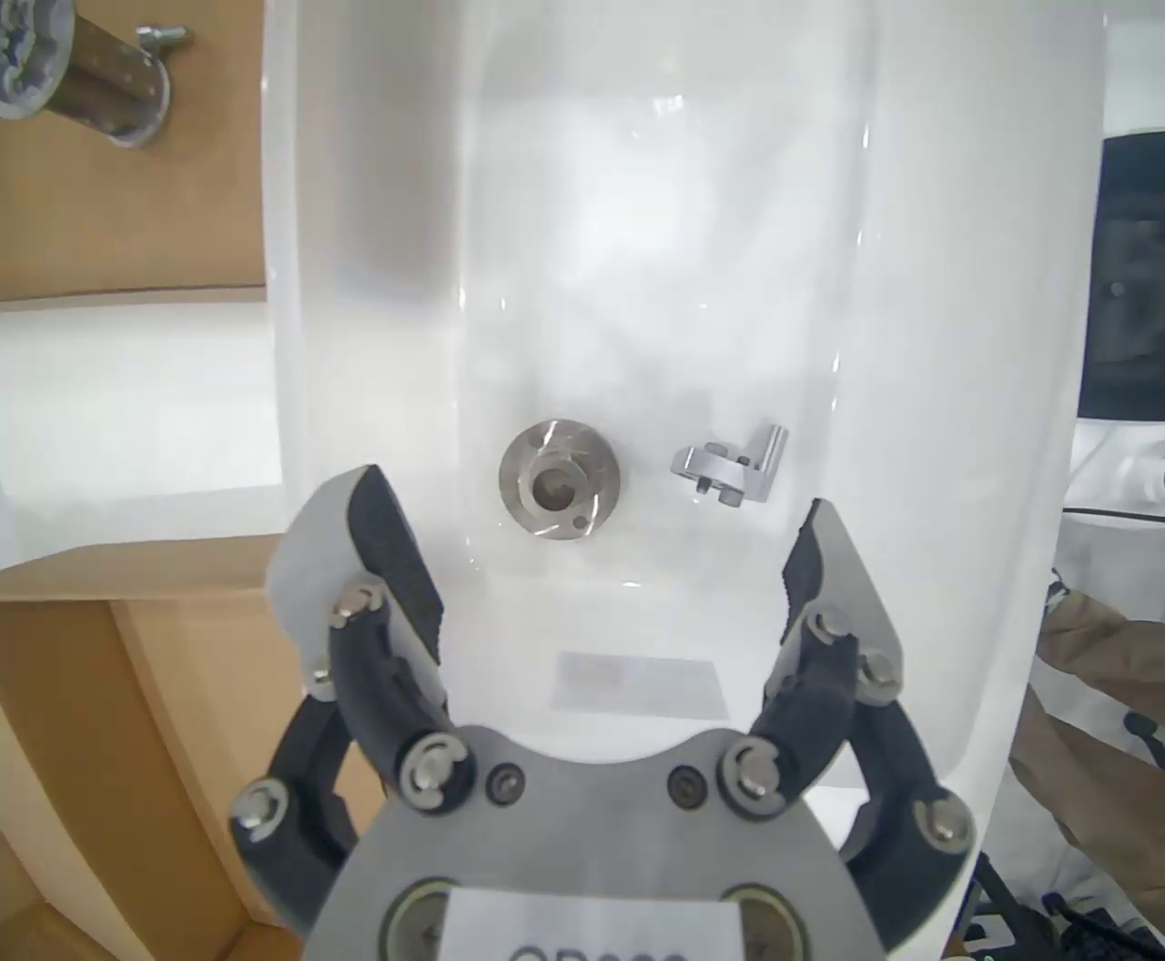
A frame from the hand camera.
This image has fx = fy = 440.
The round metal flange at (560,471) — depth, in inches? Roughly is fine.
7
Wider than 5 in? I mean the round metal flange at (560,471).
Nope
